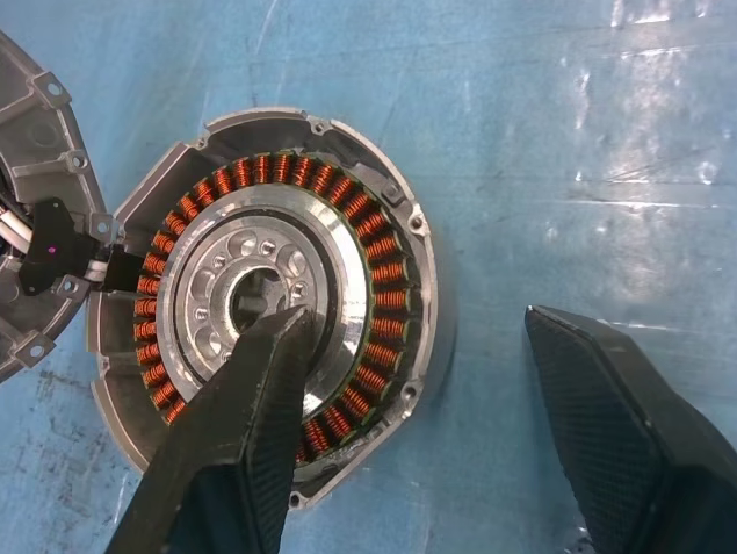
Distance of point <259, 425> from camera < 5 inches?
yes
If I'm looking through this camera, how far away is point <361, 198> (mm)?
105
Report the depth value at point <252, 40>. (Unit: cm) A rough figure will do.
15
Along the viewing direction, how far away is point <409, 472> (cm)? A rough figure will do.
11
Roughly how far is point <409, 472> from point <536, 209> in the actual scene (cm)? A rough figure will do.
7
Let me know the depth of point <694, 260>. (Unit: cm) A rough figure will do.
9
